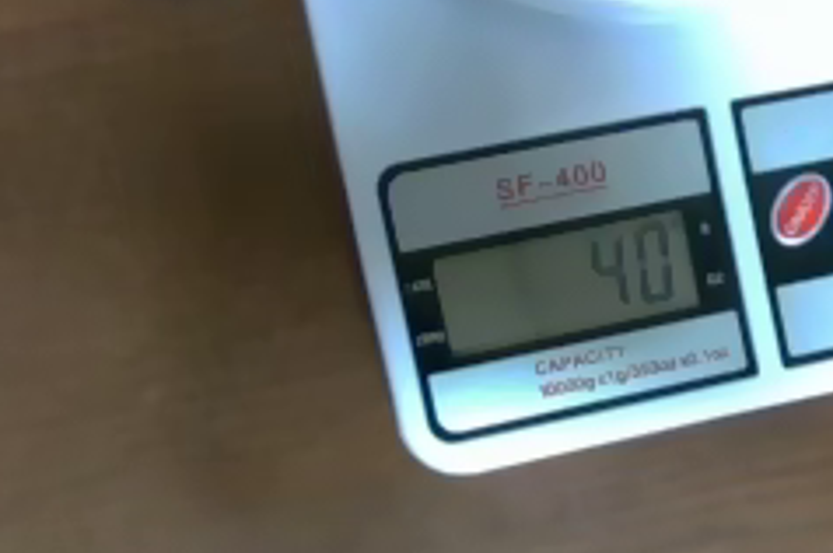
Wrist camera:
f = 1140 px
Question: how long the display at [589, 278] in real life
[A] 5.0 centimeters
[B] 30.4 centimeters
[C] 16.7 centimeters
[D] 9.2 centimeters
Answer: A

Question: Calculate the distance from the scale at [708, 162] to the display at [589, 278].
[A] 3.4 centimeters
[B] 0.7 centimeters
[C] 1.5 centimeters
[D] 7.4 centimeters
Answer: A

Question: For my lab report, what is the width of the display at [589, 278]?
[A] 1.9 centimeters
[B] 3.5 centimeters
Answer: A

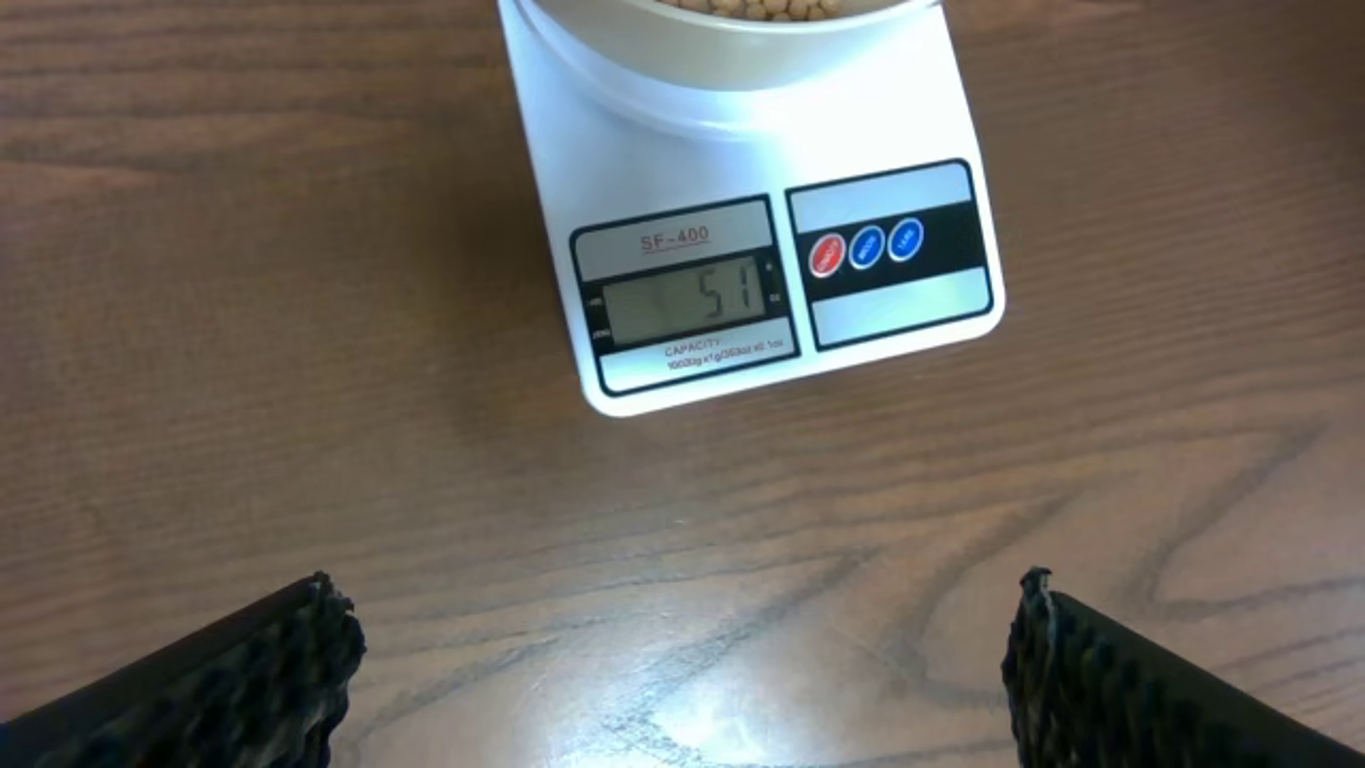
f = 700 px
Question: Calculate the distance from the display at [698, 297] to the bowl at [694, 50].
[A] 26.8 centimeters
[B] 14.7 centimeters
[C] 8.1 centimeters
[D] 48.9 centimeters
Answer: C

